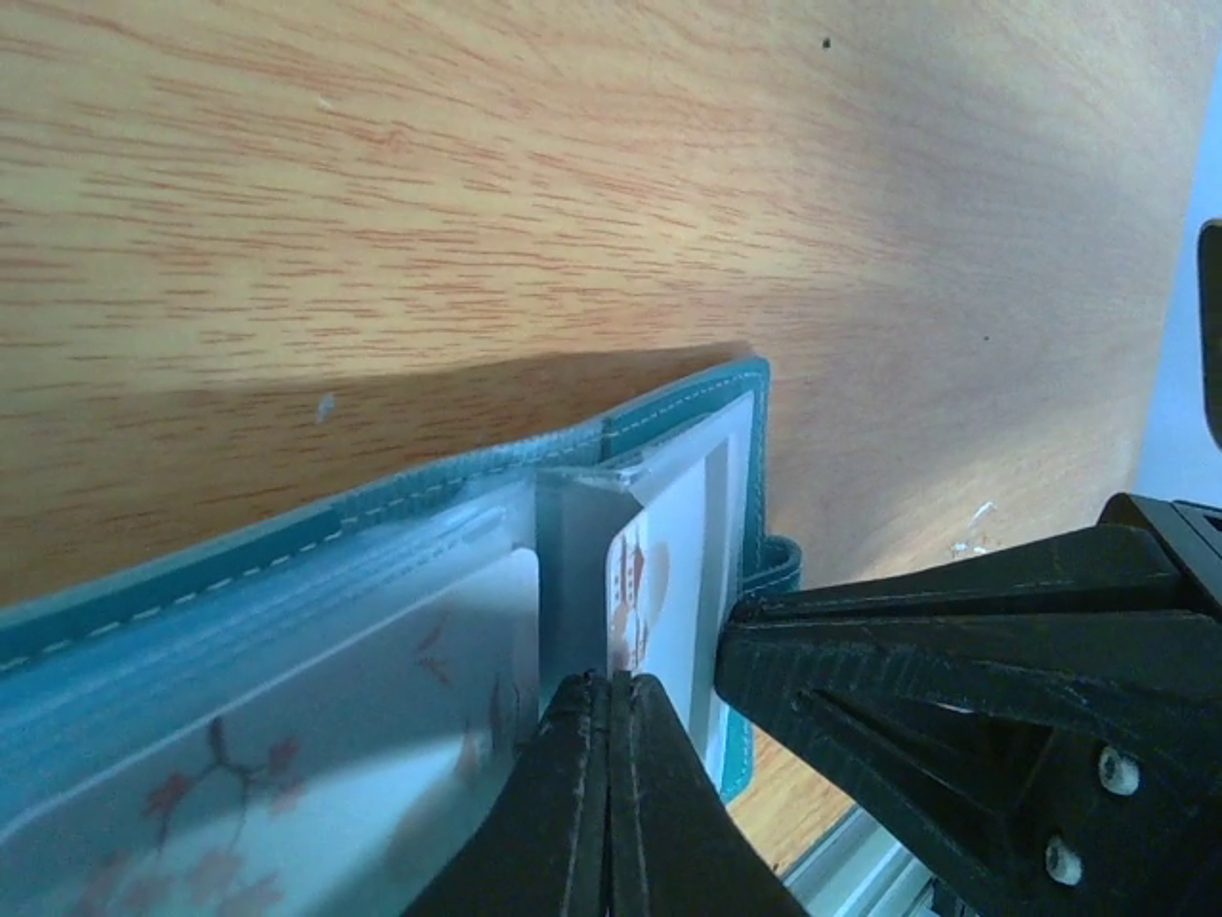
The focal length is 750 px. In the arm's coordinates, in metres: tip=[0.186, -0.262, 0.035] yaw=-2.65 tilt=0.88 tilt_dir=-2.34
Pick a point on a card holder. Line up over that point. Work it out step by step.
Card holder: at (388, 619)
Going straight down, the gripper lands at: (542, 683)
Gap right in the picture ~ -0.023 m
Gap up in the picture ~ 0.017 m
Picture right, in the arm's axes = (cos(yaw), sin(yaw)) = (cos(-2.65), sin(-2.65)) = (-0.882, -0.472)
Picture up, in the arm's axes = (-sin(yaw), cos(yaw)) = (0.472, -0.882)
Move = gap right * picture right + gap up * picture up = -0.023 * (-0.882, -0.472) + 0.017 * (0.472, -0.882) = (0.028, -0.004) m
Target = tip + move = (0.186, -0.262) + (0.028, -0.004) = (0.214, -0.266) m
Distance to move = sqrt(0.028**2 + (-0.004)**2) = 0.028 m
Lined up before moving (within 0.02 m)? 0.028 >= 0.02, so no
